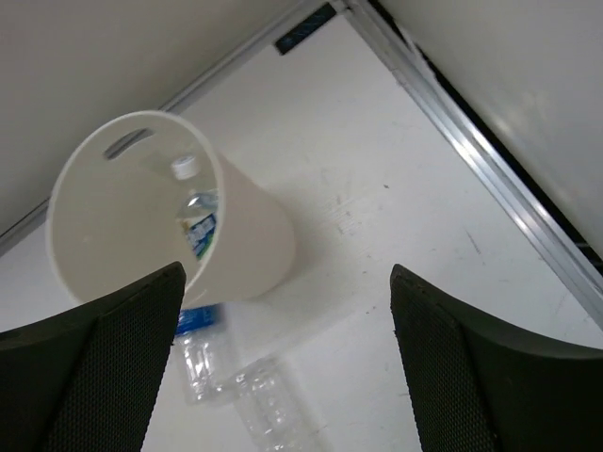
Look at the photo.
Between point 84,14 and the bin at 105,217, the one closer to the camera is the bin at 105,217.
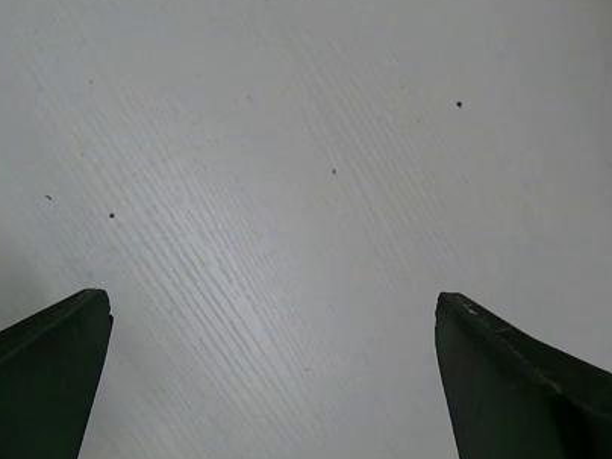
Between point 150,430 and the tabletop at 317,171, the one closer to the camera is point 150,430.
